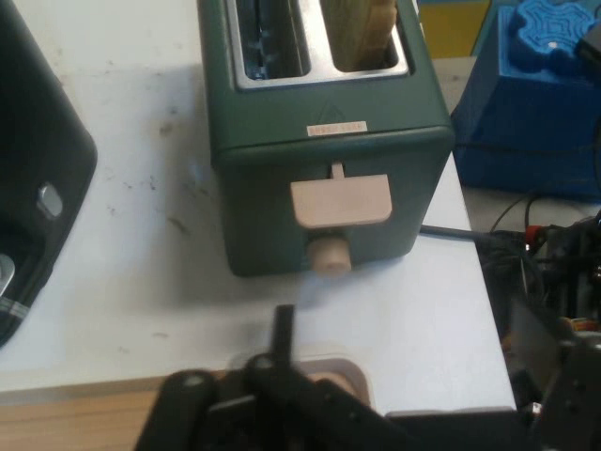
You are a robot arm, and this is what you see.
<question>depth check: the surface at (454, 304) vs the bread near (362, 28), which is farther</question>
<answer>Probably the surface at (454, 304).</answer>
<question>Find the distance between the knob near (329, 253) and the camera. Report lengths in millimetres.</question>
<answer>Roughly 353 mm from the viewpoint.</answer>
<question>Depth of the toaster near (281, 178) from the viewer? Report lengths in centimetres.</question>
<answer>It's roughly 29.7 cm from the lens.</answer>
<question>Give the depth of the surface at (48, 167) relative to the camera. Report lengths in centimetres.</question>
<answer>The surface at (48, 167) sits about 38.3 cm away.</answer>
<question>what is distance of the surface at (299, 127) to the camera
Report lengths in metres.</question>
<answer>That's 0.286 m.</answer>
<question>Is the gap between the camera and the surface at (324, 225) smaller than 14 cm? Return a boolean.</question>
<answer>False</answer>
